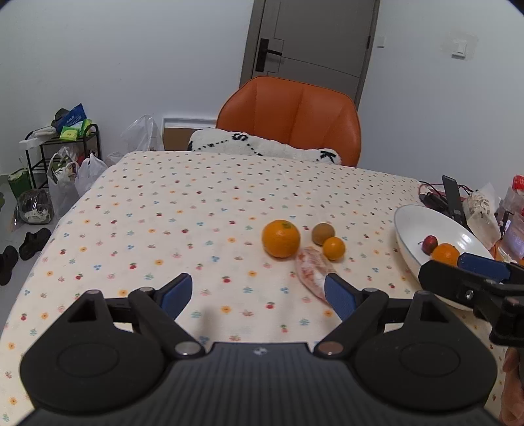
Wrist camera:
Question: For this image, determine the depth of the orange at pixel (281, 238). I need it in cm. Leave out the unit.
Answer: 23.5

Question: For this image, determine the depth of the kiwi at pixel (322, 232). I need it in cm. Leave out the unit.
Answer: 26.7

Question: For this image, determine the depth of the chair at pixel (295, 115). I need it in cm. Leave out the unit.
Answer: 78.1

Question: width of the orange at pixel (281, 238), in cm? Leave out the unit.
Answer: 3.9

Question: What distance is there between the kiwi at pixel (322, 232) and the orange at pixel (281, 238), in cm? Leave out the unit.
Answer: 5.9

